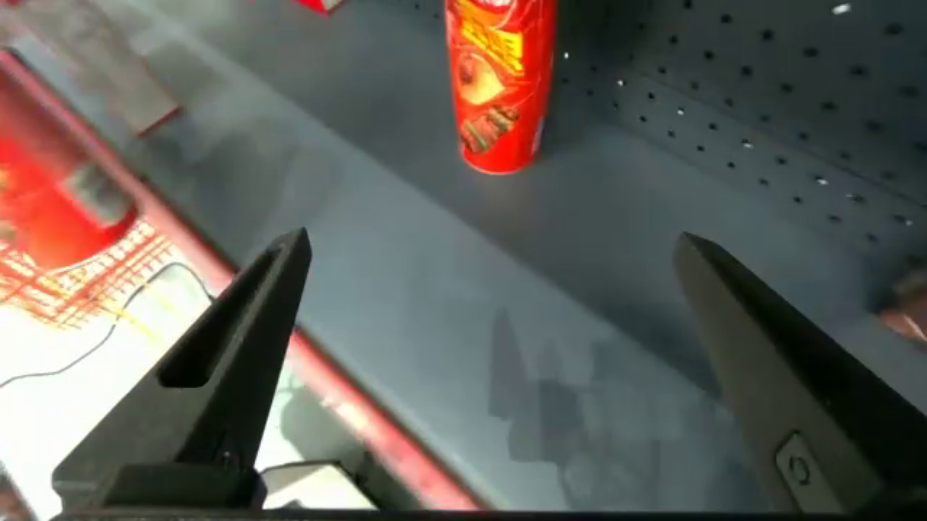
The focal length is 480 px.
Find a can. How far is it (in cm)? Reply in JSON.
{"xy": [500, 29], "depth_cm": 26.2}
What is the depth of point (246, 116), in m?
0.439
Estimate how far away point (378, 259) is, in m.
0.365
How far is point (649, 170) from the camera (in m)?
0.375
